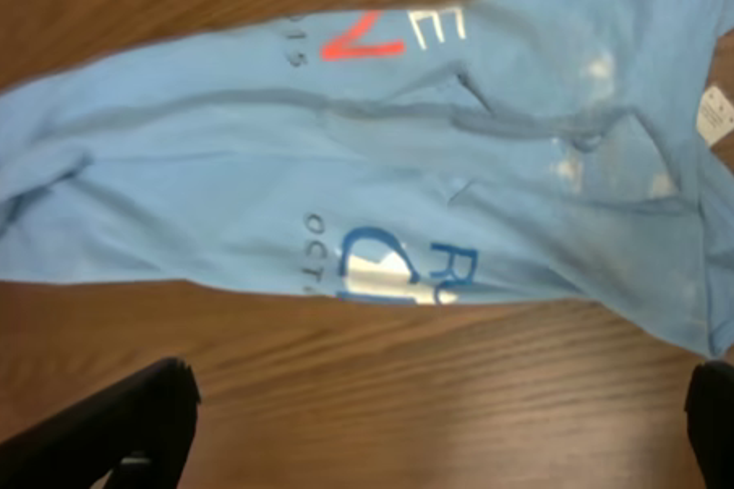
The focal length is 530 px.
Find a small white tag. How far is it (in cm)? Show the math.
Pixel: (718, 112)
Edges: (700, 99), (728, 133)
Apparent size = √((728 - 700)² + (133 - 99)²) = 44 px
Physical size ≈ 2.5 cm
Distance = focal length · physical size / apparent size = 530 · 2.5 / 44 = 30.1 cm
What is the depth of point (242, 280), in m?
0.38
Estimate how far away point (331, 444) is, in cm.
39.2
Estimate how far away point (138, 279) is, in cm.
42.1
